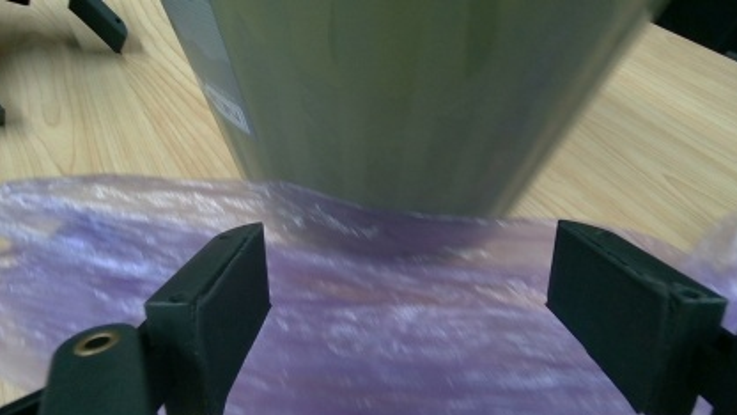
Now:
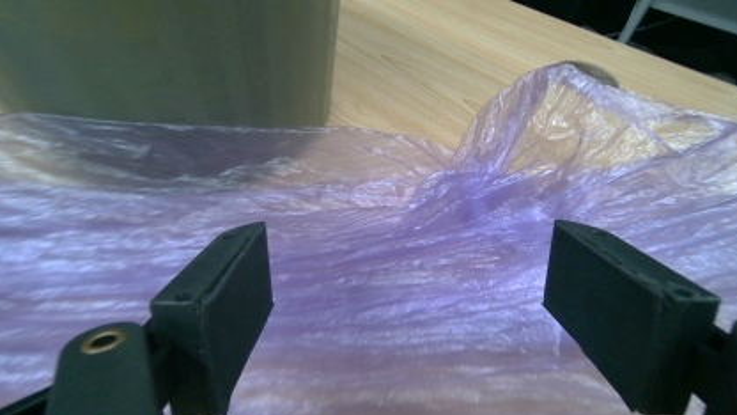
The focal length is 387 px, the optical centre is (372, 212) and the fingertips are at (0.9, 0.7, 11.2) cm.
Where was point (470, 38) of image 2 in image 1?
[663, 94]
